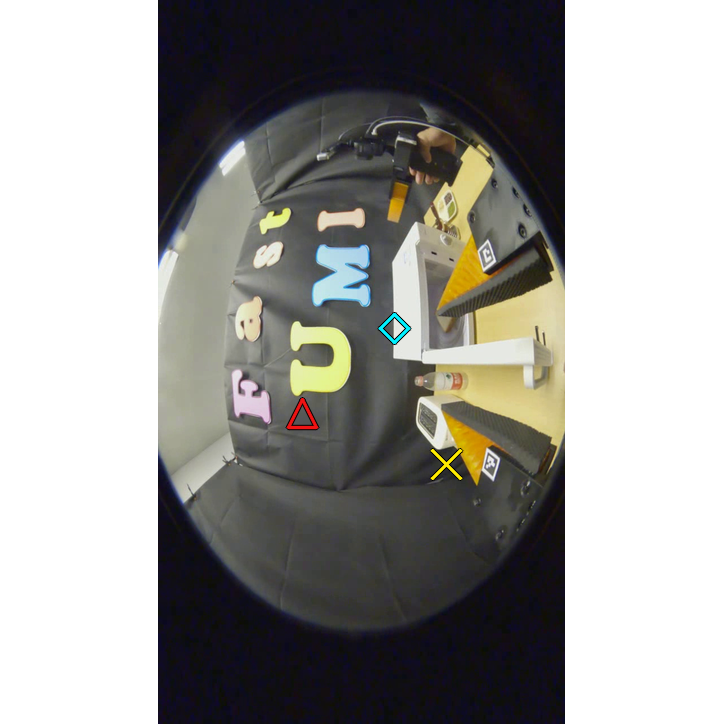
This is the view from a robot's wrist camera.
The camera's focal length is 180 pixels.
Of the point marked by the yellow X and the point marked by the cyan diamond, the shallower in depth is the point marked by the cyan diamond.
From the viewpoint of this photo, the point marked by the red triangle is eighty-one centimetres away.
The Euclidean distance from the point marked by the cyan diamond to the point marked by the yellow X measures eighty-six centimetres.
